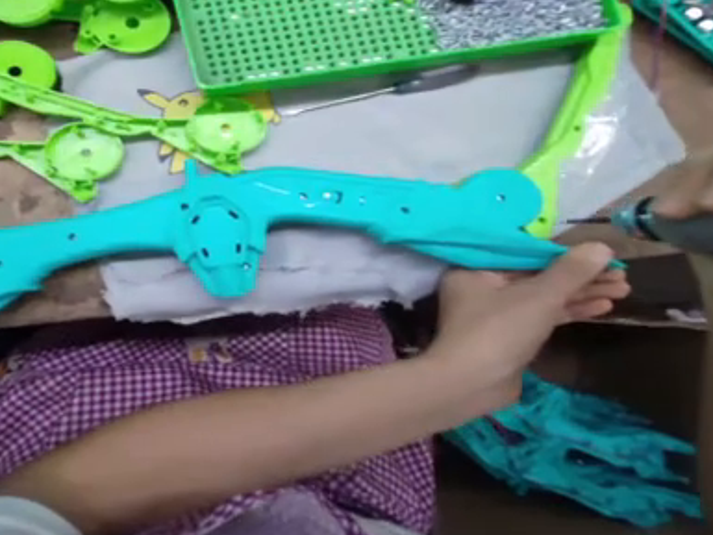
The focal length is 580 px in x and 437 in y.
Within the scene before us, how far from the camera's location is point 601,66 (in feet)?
1.15

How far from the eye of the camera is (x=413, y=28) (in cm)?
33.5

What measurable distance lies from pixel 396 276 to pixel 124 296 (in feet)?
0.53

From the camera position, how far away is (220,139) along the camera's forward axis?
323 millimetres

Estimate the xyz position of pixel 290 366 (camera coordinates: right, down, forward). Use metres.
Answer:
(-0.053, 0.097, 0.462)

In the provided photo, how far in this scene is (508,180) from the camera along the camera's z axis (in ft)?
1.11

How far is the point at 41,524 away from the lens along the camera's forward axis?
25.2 centimetres

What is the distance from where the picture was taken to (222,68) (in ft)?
1.03

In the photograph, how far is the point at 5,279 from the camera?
28.8cm

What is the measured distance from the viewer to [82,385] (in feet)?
1.27

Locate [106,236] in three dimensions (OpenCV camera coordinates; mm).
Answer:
(-135, -21, 298)

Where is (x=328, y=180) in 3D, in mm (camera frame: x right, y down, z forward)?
(-15, -65, 324)

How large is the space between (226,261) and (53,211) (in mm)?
114

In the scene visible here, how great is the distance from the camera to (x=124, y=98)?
310 millimetres
